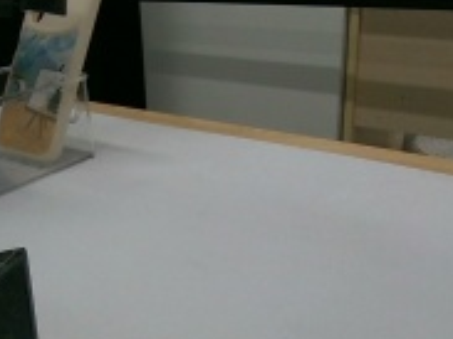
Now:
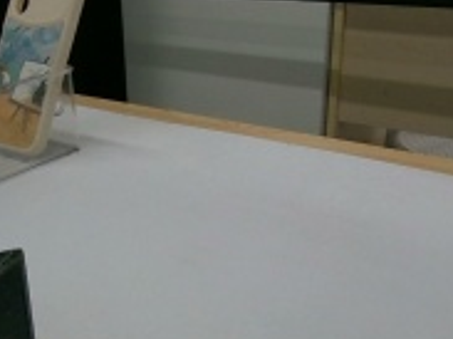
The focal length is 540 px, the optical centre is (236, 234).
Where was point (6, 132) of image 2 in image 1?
[22, 139]
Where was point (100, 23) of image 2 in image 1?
[117, 32]
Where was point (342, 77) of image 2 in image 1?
[358, 82]
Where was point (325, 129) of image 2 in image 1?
[342, 134]
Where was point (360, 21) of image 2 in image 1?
[375, 25]
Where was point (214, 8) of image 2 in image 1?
[229, 15]
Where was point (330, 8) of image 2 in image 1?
[346, 13]
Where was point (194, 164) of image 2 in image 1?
[208, 170]
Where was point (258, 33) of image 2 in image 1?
[274, 39]
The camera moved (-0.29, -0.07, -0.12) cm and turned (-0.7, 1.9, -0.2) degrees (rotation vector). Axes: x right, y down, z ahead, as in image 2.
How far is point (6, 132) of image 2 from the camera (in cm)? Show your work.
Match in image 1: (22, 139)
Lens distortion: small
Corrected for the turn = (22, 139) rotated by (0.7, -1.9, 0.2) degrees = (1, 130)
Parallax in x = 1 − 6 = -5 px, too small to triangulate
Depth by eye ≈ 46.3 cm
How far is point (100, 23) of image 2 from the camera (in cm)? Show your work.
Match in image 1: (117, 32)
Lens distortion: small
Corrected for the turn = (117, 32) rotated by (0.7, -1.9, 0.2) degrees = (98, 22)
Parallax in x = 98 − 100 = -2 px, too small to triangulate
Depth by eye ≈ 155.1 cm
